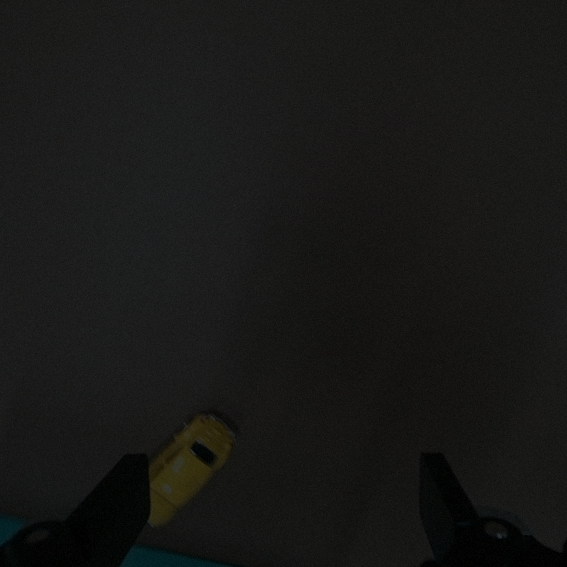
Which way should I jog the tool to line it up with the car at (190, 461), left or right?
left
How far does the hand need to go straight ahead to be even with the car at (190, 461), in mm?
202 millimeters
